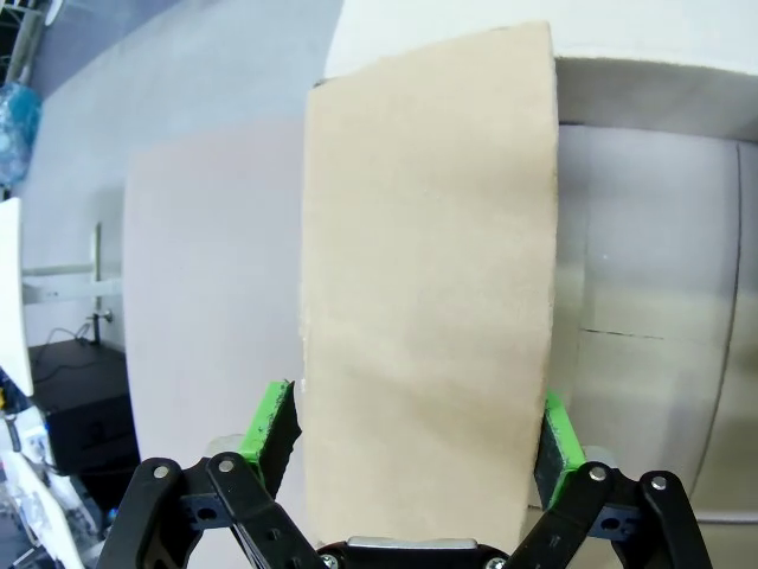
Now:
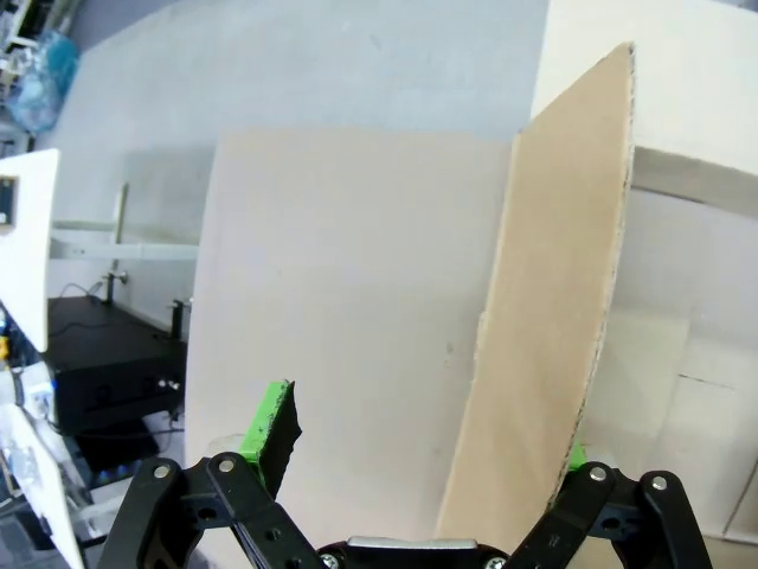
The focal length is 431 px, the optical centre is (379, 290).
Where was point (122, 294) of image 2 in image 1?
[109, 333]
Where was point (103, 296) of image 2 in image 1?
[91, 337]
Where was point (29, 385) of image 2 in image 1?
[23, 430]
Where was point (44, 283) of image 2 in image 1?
[22, 329]
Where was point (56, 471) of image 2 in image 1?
[61, 511]
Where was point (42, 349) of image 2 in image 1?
[28, 393]
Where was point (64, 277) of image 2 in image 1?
[49, 323]
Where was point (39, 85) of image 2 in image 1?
[6, 138]
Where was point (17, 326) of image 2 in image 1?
[7, 376]
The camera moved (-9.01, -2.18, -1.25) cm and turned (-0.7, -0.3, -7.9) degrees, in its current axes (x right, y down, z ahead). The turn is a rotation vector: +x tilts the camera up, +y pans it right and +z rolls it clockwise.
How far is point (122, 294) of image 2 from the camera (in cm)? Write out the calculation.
In image 1: (109, 333)
Lens distortion: too large to triangulate
Depth: about 201.6 cm
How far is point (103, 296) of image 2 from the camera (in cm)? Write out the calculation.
In image 1: (91, 337)
Lens distortion: too large to triangulate
Depth: about 207.5 cm
